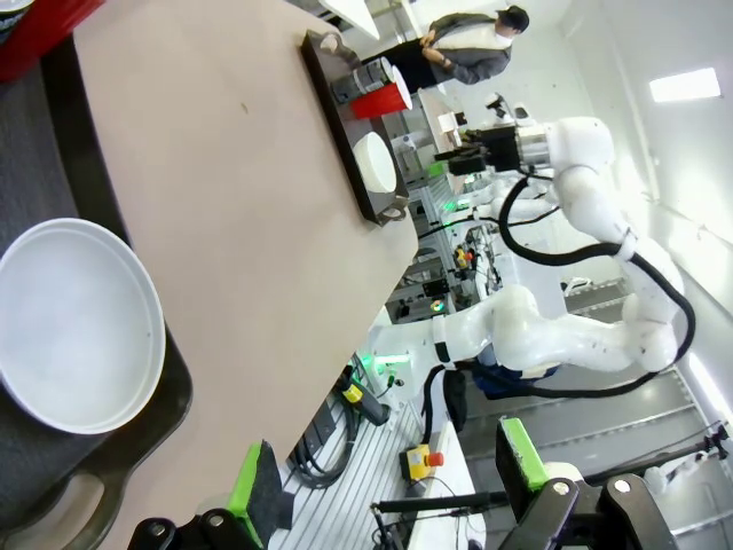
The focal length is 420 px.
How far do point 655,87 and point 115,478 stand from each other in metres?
4.136

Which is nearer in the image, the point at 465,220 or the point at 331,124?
the point at 331,124

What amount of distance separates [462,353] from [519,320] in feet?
0.505

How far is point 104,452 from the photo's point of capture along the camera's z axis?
21.5cm

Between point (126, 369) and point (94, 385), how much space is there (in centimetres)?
2.3

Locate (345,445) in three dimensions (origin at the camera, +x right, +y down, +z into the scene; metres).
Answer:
(-0.023, 0.299, 0.733)

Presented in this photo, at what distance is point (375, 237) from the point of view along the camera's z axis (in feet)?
2.514

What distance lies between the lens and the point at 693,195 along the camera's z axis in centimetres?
262.9

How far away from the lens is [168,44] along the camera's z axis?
36.9 centimetres

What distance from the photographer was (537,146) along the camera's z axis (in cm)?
62.8

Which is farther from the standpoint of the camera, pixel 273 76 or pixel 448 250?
pixel 448 250

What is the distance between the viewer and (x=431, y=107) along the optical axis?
2199 millimetres

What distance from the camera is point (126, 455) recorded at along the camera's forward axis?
215 mm

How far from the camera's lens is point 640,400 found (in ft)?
9.496

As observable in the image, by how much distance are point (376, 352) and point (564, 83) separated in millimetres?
4515

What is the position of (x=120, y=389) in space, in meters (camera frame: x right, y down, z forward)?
(-0.140, 0.062, 0.213)

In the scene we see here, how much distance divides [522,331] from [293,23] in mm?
754

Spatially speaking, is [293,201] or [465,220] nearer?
[293,201]

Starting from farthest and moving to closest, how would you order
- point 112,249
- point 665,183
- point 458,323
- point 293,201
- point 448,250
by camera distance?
point 665,183 > point 448,250 > point 458,323 > point 293,201 > point 112,249

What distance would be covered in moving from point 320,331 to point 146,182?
274 mm

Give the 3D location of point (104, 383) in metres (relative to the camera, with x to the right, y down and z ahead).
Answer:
(-0.150, 0.059, 0.211)

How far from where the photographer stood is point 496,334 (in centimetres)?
82.0

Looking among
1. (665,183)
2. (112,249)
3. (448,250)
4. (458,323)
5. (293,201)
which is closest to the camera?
(112,249)
